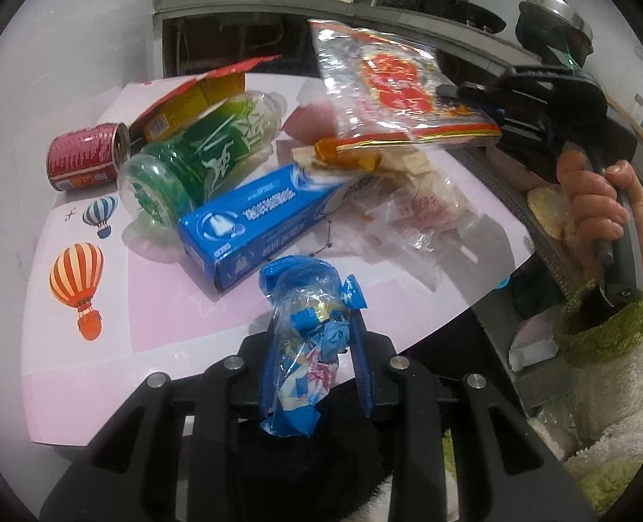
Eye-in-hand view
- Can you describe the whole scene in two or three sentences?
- A black two-fingered gripper reaches toward a white and pink tabletop decorated with hot-air balloons. On it are a red can, a green plastic bottle, a blue box and several plastic wrappers and bags. At the right, a person's hand grips a black device.
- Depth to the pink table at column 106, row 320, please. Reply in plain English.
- Depth: 12.6 cm.
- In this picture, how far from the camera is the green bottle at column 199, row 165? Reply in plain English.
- 15.5 cm from the camera.
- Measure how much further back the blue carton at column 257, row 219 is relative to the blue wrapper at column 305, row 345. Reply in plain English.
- It's 6.6 cm farther away.
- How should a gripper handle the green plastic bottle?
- Close gently around its body so that the thin plastic isn't crushed and the bottle doesn't roll away.
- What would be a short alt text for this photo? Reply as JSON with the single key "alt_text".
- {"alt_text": "A gripper over a pale tabletop cluttered with packaging, a bottle and a can, with a hand holding a black device at the right"}
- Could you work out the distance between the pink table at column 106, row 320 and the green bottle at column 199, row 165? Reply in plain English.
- Somewhere around 12.7 cm.
